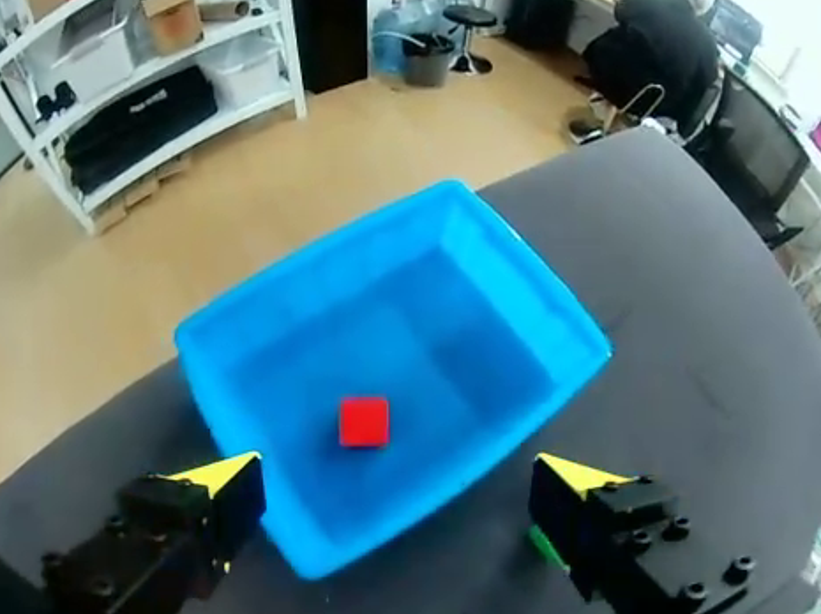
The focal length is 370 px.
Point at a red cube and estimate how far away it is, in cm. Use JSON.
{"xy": [362, 413], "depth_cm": 22.3}
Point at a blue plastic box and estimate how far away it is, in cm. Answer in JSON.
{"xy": [424, 307], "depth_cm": 28.9}
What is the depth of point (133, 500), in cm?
6.2
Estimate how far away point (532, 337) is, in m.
0.268
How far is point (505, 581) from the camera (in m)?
0.210
